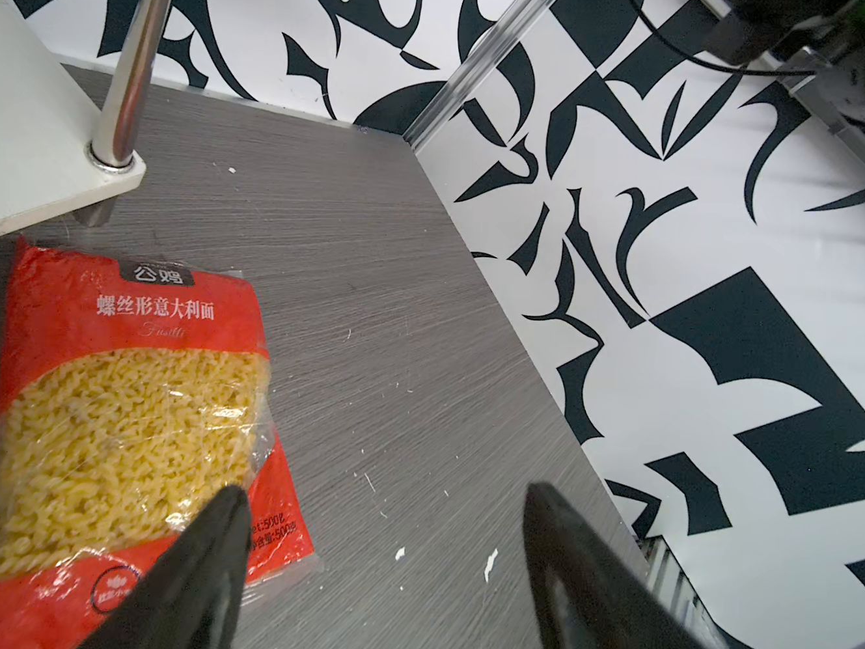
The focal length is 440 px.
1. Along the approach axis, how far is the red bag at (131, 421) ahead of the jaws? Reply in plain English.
The red bag is 13.1 cm ahead.
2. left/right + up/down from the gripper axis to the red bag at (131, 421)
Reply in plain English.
Move 14.8 cm to the left and 10.8 cm down.
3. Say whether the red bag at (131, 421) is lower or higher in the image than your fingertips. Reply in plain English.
In the image, the red bag at (131, 421) appears higher than the fingertips.
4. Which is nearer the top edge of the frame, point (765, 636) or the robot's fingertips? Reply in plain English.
The robot's fingertips are closer to the top edge than point (765, 636).
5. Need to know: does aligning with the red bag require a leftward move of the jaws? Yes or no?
yes
